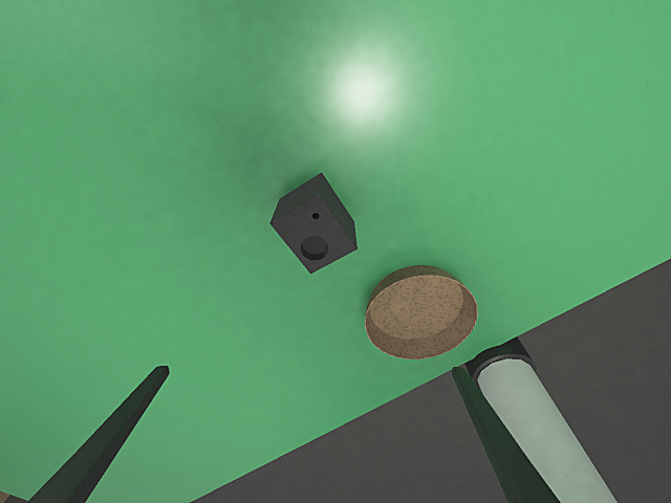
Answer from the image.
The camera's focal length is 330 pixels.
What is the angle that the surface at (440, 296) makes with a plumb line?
90 degrees
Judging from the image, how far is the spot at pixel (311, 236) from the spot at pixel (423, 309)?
197 mm
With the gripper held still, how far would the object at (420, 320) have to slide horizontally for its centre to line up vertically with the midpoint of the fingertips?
212 mm
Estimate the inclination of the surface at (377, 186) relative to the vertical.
90 degrees
